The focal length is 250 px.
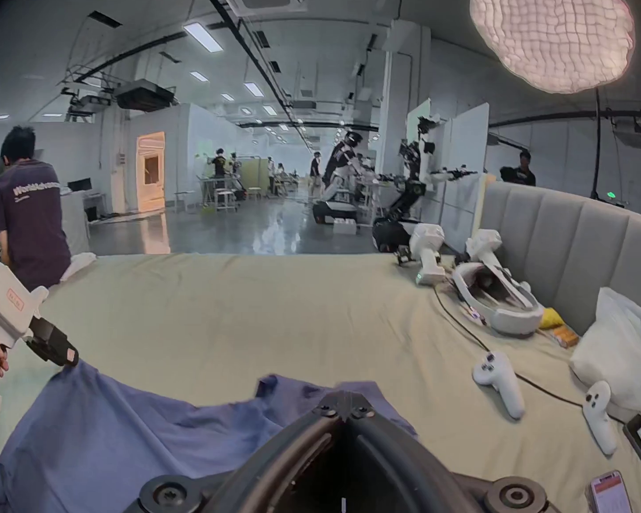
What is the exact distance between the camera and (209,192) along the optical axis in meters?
6.192

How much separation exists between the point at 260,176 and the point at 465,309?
21.934 feet

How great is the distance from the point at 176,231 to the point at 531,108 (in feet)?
29.639

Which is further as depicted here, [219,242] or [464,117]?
[219,242]

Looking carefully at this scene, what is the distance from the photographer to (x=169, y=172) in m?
5.971

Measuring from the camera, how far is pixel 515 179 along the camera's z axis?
2.616 meters

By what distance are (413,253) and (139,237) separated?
445.5 cm

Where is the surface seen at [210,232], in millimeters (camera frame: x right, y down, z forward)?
(-1713, -404, 3715)

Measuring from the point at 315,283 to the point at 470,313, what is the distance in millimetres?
421

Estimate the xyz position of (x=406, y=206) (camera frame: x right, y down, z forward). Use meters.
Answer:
(0.893, -0.543, 2.525)

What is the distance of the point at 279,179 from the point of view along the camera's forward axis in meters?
6.593

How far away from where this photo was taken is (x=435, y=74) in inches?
200.99

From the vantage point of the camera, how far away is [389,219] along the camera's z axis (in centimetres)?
258.8

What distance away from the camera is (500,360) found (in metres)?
0.312

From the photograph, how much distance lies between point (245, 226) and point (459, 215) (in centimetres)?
317.9

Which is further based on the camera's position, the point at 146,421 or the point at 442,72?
the point at 442,72

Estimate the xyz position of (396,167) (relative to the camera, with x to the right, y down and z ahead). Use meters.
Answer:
(1.661, -2.059, 5.323)

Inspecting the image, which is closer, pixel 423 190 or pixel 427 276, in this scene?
pixel 427 276

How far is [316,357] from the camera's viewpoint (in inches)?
15.70

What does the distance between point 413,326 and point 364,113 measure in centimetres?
731.5

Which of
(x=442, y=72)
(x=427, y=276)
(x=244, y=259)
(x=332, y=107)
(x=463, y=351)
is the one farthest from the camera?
(x=332, y=107)

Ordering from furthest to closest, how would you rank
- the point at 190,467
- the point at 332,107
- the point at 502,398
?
the point at 332,107, the point at 502,398, the point at 190,467

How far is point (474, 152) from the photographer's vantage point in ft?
7.303
